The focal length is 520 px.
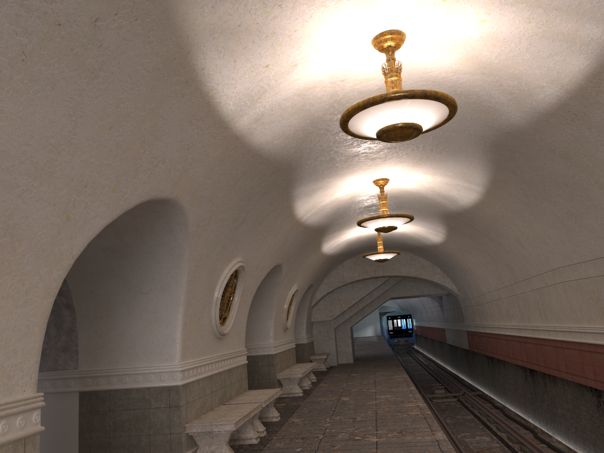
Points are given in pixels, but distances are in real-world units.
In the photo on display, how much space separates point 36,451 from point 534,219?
24.2ft

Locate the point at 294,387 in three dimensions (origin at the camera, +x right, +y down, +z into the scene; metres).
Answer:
(-0.18, 3.69, 11.98)

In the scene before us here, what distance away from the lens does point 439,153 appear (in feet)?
25.4

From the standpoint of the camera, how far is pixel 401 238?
15899 millimetres

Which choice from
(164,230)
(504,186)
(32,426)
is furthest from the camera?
(504,186)

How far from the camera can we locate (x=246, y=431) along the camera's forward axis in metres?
7.34

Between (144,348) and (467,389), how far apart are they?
14.7 meters

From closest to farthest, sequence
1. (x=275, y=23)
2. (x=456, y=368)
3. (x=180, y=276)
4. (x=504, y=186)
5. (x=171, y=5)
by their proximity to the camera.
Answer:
(x=171, y=5)
(x=275, y=23)
(x=180, y=276)
(x=504, y=186)
(x=456, y=368)

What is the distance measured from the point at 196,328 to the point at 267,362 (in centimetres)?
554

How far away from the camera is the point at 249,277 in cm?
906

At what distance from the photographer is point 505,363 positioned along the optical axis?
1383 centimetres

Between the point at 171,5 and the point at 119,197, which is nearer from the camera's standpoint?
the point at 171,5

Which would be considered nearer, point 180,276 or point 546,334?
point 180,276

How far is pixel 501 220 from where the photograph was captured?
9415 millimetres

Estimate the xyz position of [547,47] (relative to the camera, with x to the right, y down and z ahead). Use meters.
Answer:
(2.09, -1.52, 4.45)

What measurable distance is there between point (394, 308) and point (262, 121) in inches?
2006

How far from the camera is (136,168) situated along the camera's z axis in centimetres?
423

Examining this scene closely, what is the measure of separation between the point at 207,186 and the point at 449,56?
9.05 ft

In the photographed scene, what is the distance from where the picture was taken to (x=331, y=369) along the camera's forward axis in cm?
1821

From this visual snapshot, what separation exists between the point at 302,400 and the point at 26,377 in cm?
836

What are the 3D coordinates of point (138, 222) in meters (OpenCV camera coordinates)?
(-1.76, -0.05, 5.64)

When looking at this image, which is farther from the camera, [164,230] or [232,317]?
[232,317]

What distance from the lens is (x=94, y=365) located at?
6.40 metres
